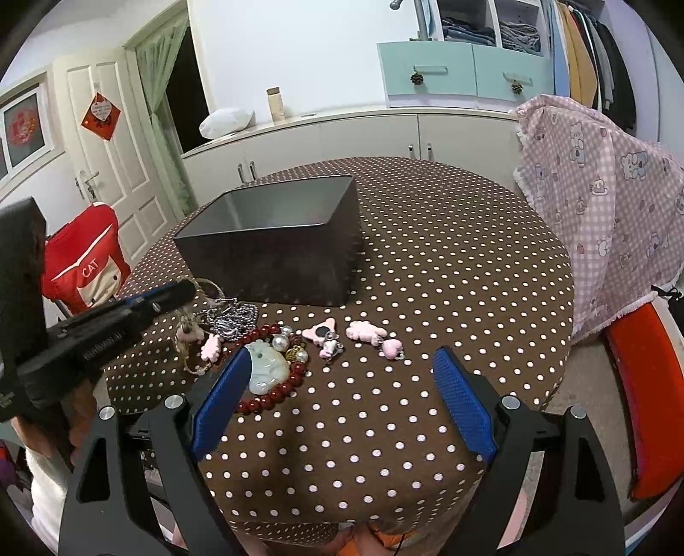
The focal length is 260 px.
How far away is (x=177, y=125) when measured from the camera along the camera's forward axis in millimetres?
1792

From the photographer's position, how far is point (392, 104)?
2.836 feet

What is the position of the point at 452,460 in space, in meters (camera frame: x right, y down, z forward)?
(0.055, 0.089, 0.098)

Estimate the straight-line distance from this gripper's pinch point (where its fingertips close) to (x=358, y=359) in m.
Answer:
0.032

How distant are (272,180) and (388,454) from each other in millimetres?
478

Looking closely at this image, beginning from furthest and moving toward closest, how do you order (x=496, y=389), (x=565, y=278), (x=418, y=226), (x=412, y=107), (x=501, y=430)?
(x=412, y=107) → (x=418, y=226) → (x=565, y=278) → (x=496, y=389) → (x=501, y=430)

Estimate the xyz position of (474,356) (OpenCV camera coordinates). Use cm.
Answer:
(8.1, 4.8, 14.1)

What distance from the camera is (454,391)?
0.088 m

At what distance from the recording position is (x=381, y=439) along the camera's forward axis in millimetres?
115

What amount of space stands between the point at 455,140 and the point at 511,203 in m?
0.717

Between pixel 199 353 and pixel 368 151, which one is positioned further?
pixel 368 151

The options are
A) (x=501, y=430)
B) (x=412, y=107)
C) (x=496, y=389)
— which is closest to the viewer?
(x=501, y=430)

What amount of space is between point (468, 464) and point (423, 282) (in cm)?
13.6

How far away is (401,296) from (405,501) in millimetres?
138

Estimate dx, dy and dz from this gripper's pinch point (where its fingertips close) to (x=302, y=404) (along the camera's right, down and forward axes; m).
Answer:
(-0.023, 0.035, 0.009)

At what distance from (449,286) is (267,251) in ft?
0.444

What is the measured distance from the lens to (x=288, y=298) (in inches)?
7.80

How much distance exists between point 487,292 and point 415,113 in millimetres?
875

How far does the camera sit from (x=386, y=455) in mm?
108

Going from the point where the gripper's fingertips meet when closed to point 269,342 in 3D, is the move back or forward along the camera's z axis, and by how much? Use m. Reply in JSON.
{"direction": "forward", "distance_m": 0.043}

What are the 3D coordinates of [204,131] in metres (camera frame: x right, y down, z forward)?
(-0.776, -0.838, 1.186)

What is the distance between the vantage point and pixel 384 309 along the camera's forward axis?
0.604 ft

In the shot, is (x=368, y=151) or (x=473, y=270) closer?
(x=473, y=270)

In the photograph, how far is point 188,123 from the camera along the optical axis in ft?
5.775

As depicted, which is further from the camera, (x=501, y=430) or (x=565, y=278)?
(x=565, y=278)

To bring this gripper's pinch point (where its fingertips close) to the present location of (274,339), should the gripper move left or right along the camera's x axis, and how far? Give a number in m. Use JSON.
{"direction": "left", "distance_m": 0.044}

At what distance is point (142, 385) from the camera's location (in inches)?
6.05
